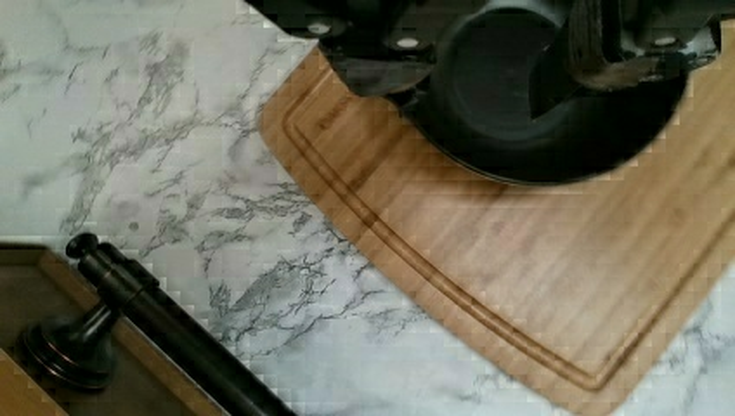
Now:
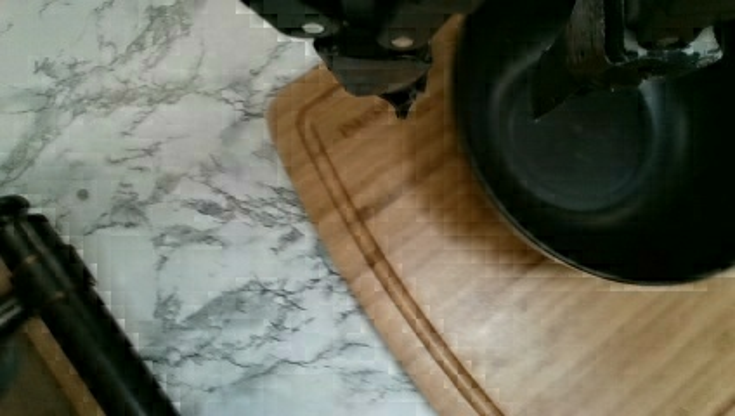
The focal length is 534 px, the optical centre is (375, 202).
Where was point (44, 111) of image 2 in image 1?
[88, 170]
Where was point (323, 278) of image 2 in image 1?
[335, 246]
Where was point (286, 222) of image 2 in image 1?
[296, 209]
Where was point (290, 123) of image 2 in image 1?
[278, 130]
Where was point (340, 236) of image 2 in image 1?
[339, 209]
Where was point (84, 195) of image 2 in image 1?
[134, 226]
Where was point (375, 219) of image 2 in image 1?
[363, 188]
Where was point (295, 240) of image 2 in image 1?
[306, 221]
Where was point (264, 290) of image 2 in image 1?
[291, 266]
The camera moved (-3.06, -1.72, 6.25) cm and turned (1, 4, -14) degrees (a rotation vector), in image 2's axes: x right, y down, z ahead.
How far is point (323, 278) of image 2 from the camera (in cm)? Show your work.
Match in image 1: (335, 246)
Lens distortion: small
Without the rotation = (335, 246) rotated by (-1, -4, 14) degrees = (287, 240)
Shift in y = 240 − 278 = -38 px
Pixels from centre = 240 − 202 = 38 px
Depth = (focal length × move down − pixels from centre × move ahead) ÷ shift = (534 × (-1.72) − 38 × 6.25) ÷ (-38) = (-918.48 − 237.5) ÷ (-38) = -1155.98 ÷ (-38) = 30.4 cm
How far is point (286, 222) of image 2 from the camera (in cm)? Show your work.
Match in image 1: (296, 209)
Lens distortion: small
Without the rotation = (296, 209) rotated by (-1, -4, 14) degrees = (257, 194)
Shift in x = 257 − 286 = -29 px
Pixels from centre = 257 − 375 = -118 px
Depth = (focal length × move right − pixels from centre × move ahead) ÷ shift = (534 × (-3.06) − (-118) × 6.25) ÷ (-29) = (-1634.04 − (-737.5)) ÷ (-29) = -896.54 ÷ (-29) = 30.9 cm
